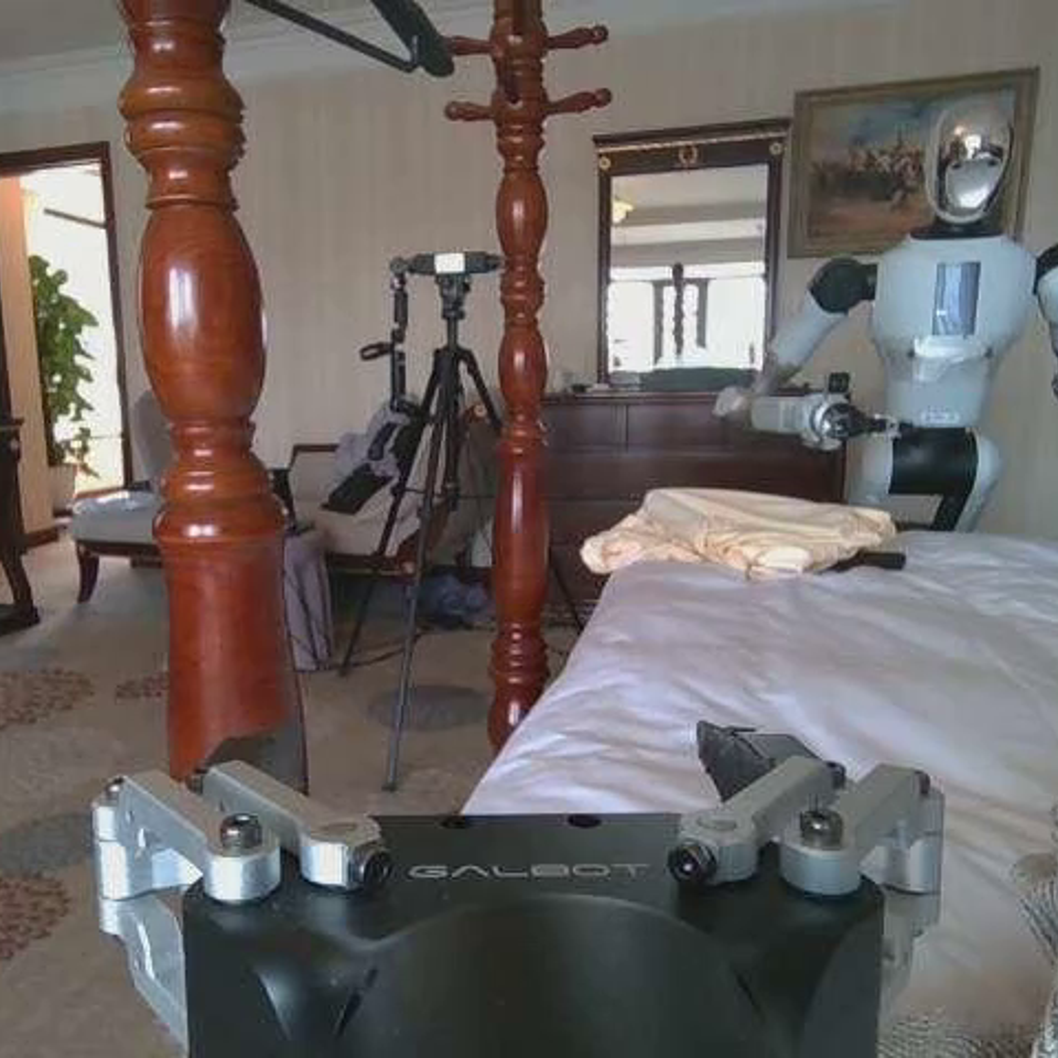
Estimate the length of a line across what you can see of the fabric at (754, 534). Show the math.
Physical size ≈ 44.9 cm
Edges: (610, 529), (885, 540)
Apparent size = sqrt((885 - 610)^2 + (540 - 529)^2) = 275 px
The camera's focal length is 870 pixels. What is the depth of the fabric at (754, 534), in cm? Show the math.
Distance from the camera = focal length * physical size / apparent size = 870 * 44.9 / 275 = 142.0 cm
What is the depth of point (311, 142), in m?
3.861
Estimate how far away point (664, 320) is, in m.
3.516
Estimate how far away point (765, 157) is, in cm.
330.6
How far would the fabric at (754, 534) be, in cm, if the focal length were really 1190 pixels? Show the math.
Distance from the camera = focal length * physical size / apparent size = 1190 * 44.9 / 275 = 194.3 cm
